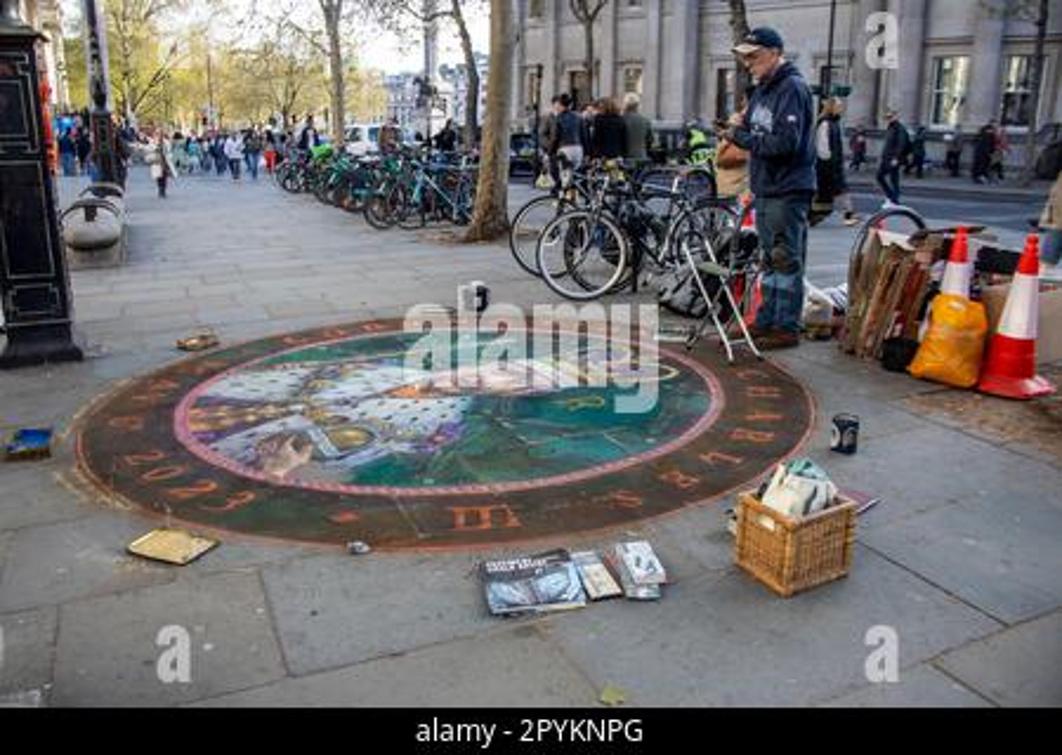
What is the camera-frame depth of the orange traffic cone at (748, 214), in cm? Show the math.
Edges: (748, 192), (748, 232)
True size parallel to the image plane ≈ 36.0 cm
Apparent size = 232 - 192 = 40 px
Focal length ≈ 930 px
Distance = focal length * true size / apparent size = 930 * 36.0 / 40 = 837.0 cm
